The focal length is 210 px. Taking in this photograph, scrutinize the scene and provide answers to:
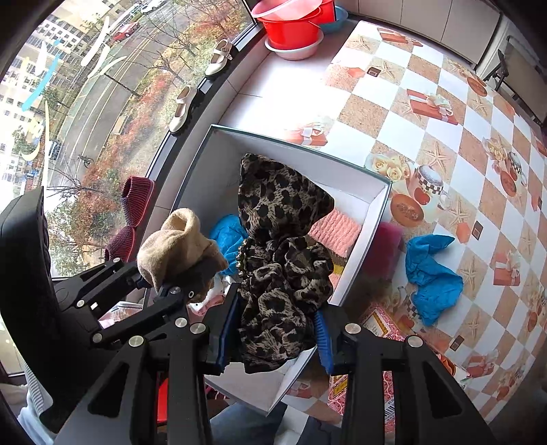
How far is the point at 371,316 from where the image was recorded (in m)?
0.18

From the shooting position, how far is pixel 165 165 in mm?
825

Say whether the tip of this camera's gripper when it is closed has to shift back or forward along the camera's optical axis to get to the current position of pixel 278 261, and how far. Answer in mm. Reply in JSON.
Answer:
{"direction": "back", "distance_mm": 28}

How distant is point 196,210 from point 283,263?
0.20 metres

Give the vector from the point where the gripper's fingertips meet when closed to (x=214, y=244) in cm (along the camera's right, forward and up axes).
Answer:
(-4.9, 3.2, 2.8)

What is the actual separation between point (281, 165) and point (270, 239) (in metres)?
0.04

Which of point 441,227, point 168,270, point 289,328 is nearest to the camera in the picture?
point 289,328

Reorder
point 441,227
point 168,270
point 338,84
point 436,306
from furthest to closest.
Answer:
point 338,84
point 441,227
point 436,306
point 168,270

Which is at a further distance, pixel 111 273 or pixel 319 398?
pixel 319 398

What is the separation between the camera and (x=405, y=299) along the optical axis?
0.23m

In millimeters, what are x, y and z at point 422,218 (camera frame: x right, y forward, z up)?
(198, 235, 20)

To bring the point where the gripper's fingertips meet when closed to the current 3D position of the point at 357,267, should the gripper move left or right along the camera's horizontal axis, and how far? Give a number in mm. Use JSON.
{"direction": "right", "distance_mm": 68}

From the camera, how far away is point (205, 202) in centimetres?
26.7

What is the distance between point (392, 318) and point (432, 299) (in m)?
0.06

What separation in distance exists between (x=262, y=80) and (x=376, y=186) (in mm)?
1091

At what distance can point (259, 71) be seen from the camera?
3.063 feet

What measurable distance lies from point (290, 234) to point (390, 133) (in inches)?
10.07

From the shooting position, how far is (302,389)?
25.4cm

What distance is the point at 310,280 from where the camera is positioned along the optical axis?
0.09 metres

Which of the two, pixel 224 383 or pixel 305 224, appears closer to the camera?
pixel 305 224

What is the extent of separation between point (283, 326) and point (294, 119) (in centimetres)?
29.4

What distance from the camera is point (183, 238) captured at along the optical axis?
0.13m

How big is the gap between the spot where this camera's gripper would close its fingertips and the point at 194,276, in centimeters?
5.9

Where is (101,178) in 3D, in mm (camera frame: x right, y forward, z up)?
(-2189, 1904, 699)

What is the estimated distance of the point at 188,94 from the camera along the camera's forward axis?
0.71 m

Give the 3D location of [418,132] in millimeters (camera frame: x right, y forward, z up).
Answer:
(214, 236, 152)

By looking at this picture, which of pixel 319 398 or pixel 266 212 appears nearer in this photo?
pixel 266 212
